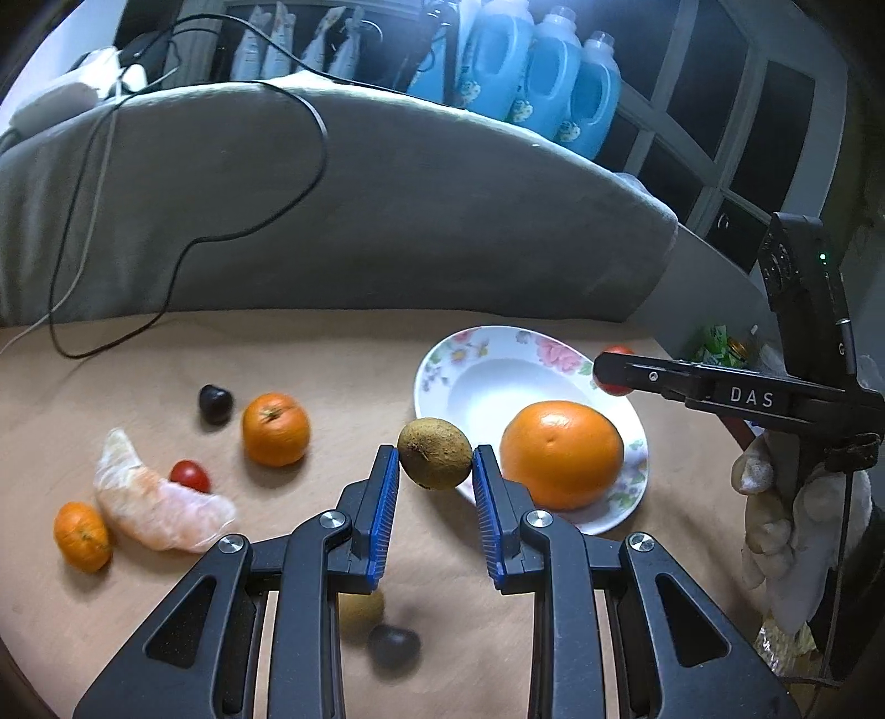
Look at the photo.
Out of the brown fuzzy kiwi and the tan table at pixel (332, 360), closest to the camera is the brown fuzzy kiwi.
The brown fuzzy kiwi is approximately 0.025 m in width.
